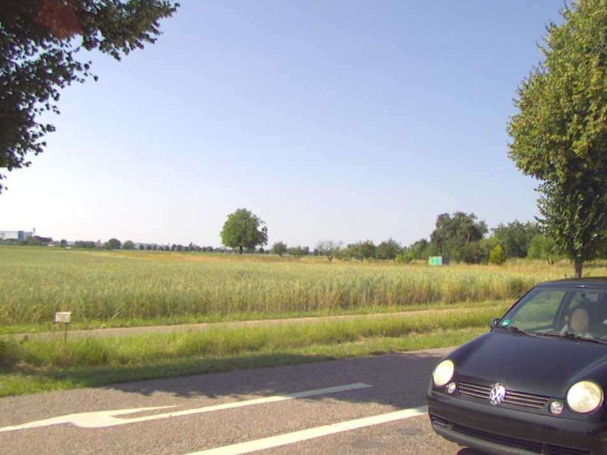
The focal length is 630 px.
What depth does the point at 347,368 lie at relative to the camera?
9183 millimetres

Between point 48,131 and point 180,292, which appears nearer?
point 48,131

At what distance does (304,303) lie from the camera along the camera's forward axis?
20.2 meters

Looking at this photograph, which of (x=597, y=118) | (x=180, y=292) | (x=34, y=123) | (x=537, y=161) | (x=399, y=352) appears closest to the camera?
(x=34, y=123)

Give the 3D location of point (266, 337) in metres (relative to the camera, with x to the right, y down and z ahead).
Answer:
(-0.75, 2.13, 12.53)

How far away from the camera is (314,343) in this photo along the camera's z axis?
12.9 metres

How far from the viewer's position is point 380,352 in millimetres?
11069

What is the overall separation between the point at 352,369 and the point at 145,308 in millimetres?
9160

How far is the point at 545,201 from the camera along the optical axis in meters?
21.9

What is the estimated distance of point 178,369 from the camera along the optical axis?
8.80 metres

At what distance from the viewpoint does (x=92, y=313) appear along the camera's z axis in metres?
15.7

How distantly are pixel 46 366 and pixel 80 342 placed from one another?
41.9 inches

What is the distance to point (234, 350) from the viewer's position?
11.6 metres

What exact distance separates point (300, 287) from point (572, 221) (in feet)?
29.3

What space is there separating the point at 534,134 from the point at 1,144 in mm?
16151

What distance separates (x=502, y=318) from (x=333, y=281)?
51.7ft

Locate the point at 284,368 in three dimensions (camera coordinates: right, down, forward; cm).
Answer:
(-28, 198, 913)

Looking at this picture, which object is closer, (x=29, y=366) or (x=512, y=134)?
(x=29, y=366)

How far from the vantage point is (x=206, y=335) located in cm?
1190

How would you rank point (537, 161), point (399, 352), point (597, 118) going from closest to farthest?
point (399, 352)
point (597, 118)
point (537, 161)

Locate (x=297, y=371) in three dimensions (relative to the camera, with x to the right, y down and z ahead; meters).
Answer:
(-0.09, 1.98, 8.92)

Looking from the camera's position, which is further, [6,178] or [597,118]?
[597,118]

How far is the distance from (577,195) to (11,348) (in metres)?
17.2
